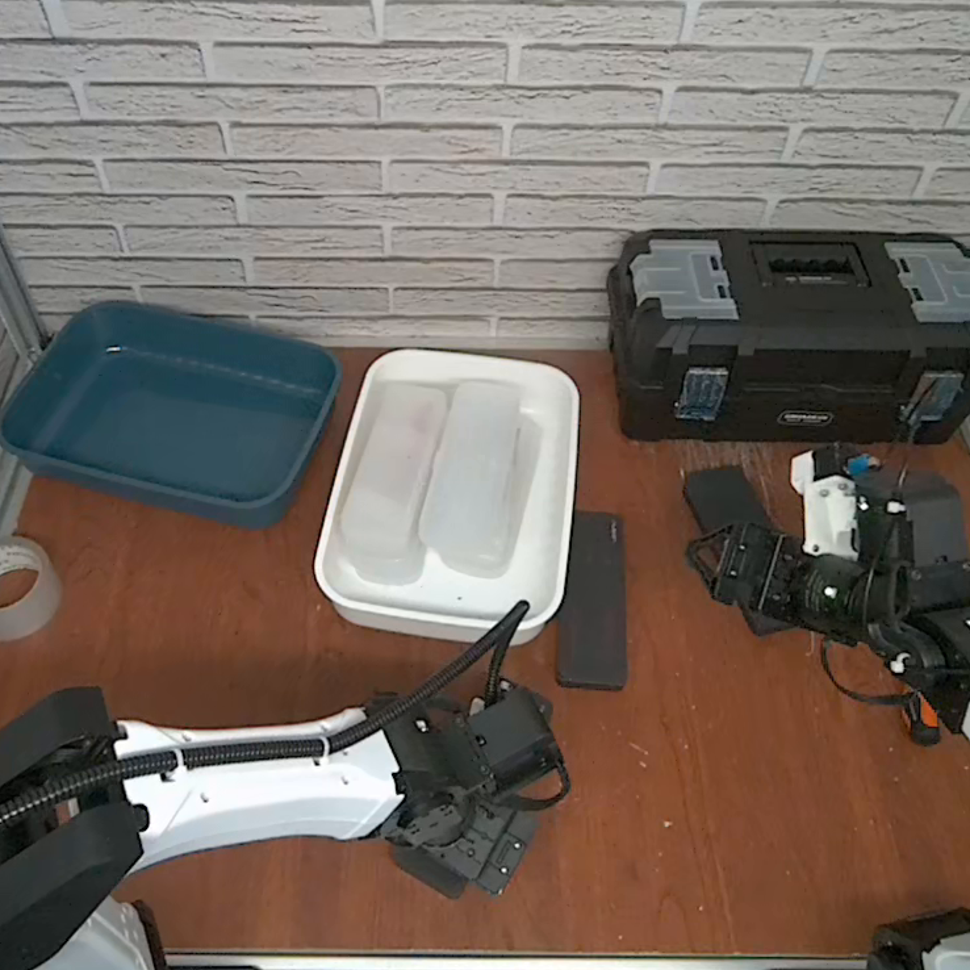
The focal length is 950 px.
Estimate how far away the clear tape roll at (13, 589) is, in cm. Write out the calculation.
Edge pixels: (13, 535), (13, 643)
Actual size ≈ 11.0 cm
Size in pixels = 643 - 535 = 108 px
Depth = focal length × actual size / size in pixels = 950 × 11.0 / 108 = 96.8 cm
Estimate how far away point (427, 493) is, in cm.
97.0
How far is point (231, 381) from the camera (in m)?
1.188
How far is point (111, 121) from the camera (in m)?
1.034
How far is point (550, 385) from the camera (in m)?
1.119
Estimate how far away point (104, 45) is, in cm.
97.0
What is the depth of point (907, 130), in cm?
104.5
